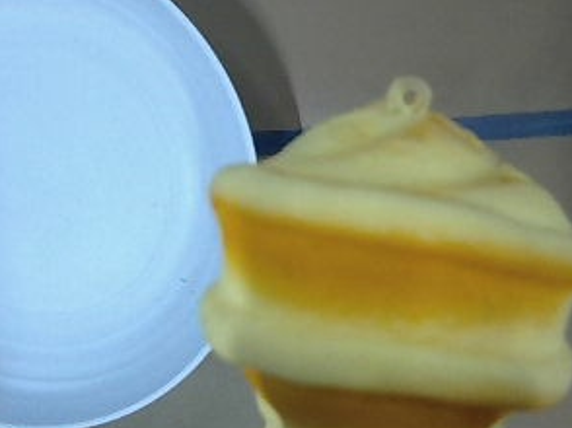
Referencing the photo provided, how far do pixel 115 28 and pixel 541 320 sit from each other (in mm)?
264

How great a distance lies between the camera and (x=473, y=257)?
0.13 m

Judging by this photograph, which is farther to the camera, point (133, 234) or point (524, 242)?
point (133, 234)

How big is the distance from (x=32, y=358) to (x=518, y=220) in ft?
1.00

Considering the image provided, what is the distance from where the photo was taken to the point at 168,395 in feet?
1.30

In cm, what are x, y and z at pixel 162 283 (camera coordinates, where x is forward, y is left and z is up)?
(38.1, 5.1, -2.8)

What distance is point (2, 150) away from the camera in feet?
1.25

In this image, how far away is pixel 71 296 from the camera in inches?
15.38

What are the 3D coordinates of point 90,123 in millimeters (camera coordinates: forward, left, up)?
(372, 80, 37)

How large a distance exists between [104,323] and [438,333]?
27.8 cm

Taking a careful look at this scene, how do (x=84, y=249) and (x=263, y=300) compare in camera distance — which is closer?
(x=263, y=300)

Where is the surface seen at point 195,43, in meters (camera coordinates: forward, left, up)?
(0.333, 0.034, 0.063)

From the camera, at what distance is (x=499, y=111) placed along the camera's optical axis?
0.35m

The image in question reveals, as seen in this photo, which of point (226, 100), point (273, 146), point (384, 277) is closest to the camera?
point (384, 277)

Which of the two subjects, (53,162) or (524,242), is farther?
(53,162)

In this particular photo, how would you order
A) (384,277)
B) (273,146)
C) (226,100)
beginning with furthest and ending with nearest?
(273,146) > (226,100) > (384,277)

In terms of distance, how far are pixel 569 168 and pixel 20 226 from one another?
22.6 centimetres

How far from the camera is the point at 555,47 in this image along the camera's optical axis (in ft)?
1.11

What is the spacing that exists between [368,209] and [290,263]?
14 millimetres

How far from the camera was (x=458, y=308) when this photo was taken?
0.423ft

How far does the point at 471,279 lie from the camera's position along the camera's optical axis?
0.419ft

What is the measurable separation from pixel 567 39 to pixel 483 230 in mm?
235

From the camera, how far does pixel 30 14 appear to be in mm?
364
